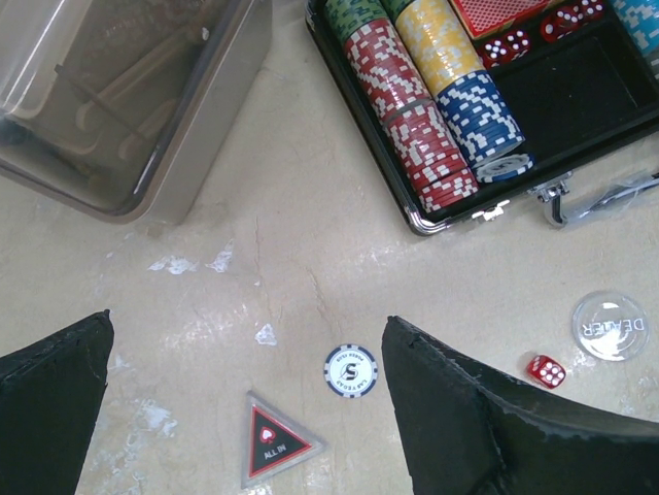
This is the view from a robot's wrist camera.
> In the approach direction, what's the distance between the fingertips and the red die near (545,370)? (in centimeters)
Along the gripper's pointing direction, the red die near (545,370) lies ahead of the fingertips by 6.2 centimeters.
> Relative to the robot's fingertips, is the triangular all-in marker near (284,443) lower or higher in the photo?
In the photo, the triangular all-in marker near (284,443) appears lower than the robot's fingertips.
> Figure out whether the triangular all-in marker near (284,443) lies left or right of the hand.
With respect to the fingers, the triangular all-in marker near (284,443) is located on the right.
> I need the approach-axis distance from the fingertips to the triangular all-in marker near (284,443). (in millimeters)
Only counting the approach direction, the triangular all-in marker near (284,443) is forward of the fingertip plane by 32 millimeters.
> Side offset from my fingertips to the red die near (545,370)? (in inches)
Measured sideways from the fingers, the position of the red die near (545,370) is 7.9 inches to the right.
